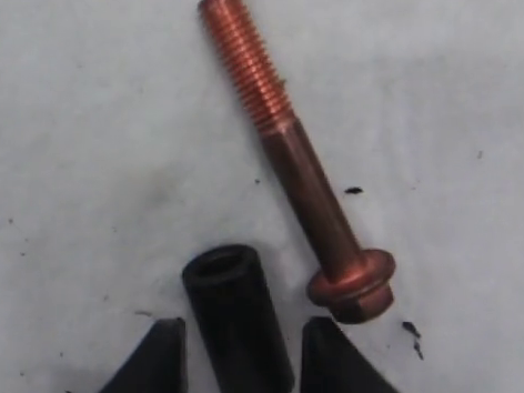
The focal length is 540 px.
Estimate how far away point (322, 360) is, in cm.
9.3
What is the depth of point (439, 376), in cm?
14.9
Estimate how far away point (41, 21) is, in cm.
11.4
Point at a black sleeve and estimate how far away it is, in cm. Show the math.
Position in the image: (237, 330)
Opposite edges: (204, 341), (275, 317)
Apparent size = √((275 - 204)² + (341 - 317)²) = 75 px
True size ≈ 1.7 cm
Depth = focal length × true size / apparent size = 540 × 1.7 / 75 = 12.2 cm
